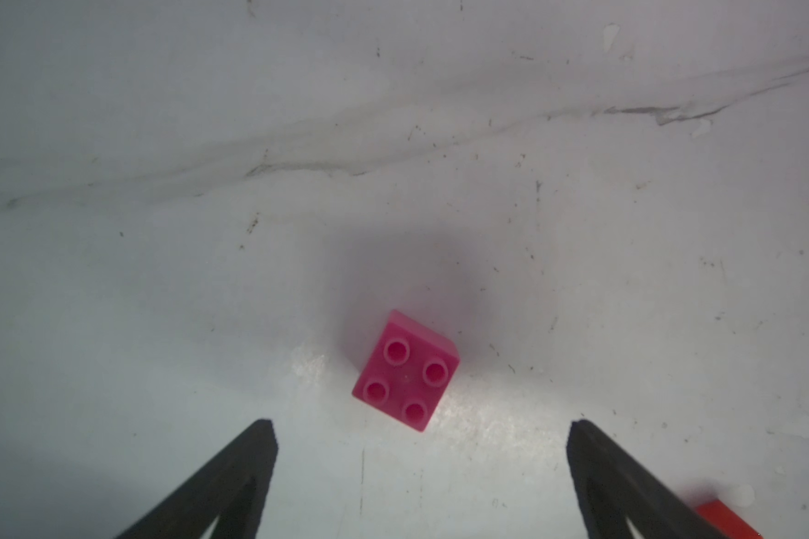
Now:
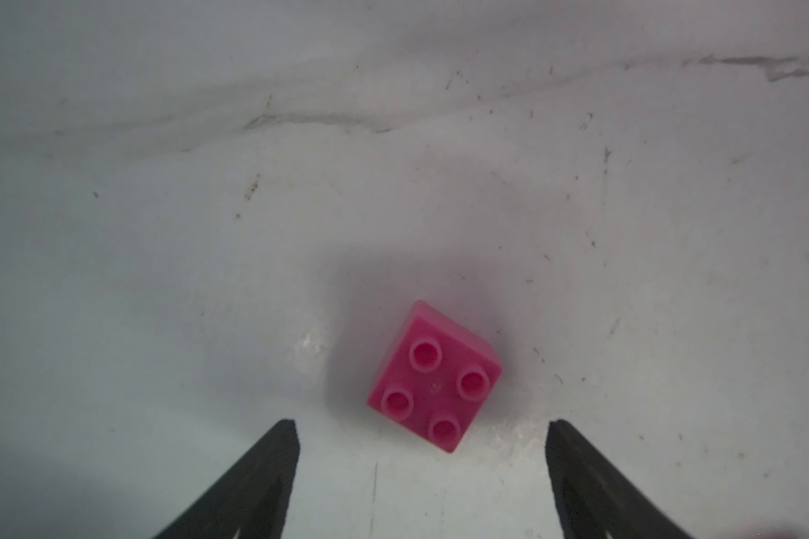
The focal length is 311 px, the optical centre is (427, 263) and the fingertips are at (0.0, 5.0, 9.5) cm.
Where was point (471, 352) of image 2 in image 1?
[435, 348]
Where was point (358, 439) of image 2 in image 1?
[347, 428]
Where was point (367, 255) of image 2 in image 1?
[350, 274]
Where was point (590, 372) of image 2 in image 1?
[536, 362]
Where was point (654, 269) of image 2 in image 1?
[582, 275]
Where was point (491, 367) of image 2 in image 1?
[450, 359]
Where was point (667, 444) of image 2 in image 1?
[604, 419]
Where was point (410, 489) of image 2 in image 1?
[392, 469]
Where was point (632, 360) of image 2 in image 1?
[570, 350]
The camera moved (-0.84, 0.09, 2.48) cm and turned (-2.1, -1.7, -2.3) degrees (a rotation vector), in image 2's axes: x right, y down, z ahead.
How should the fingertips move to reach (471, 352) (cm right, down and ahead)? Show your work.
In image 1: (435, 348)
Lens distortion: small
Corrected for the turn = (435, 348) rotated by (2.1, 1.7, 2.3) degrees = (441, 336)
Shift in x = 441 − 471 = -30 px
Pixels from centre = 441 − 427 = 14 px
Depth = (focal length × move right − pixels from centre × move ahead) ÷ shift = (311 × (-0.84) − 14 × 2.48) ÷ (-30) = (-261.24 − 34.72) ÷ (-30) = -295.96 ÷ (-30) = 9.9 cm
Right of the camera ≈ 1.4 cm
Down from the camera ≈ 2.6 cm
Offset = (right, down, depth) − fingertips = (1.4, 2.6, 9.9) − (0.0, 5.0, 9.5) = (1.4, -2.4, 0.4) cm
Would closing now pinch that exact spot? no
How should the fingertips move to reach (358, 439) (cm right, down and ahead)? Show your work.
In image 1: (347, 428)
Lens distortion: small
Corrected for the turn = (347, 428) rotated by (2.1, 1.7, 2.3) degrees = (352, 409)
Shift in y = 409 − 439 = -30 px
Pixels from centre = 409 − 263 = 146 px
Depth = (focal length × move down − pixels from centre × move ahead) ÷ shift = (311 × 0.09 − 146 × 2.48) ÷ (-30) = (27.99 − 362.08) ÷ (-30) = -334.09 ÷ (-30) = 11.1 cm
Right of the camera ≈ -2.4 cm
Down from the camera ≈ 5.9 cm
Offset = (right, down, depth) − fingertips = (-2.4, 5.9, 11.1) − (0.0, 5.0, 9.5) = (-2.4, 0.9, 1.6) cm
Would closing now pinch that exact spot? maybe
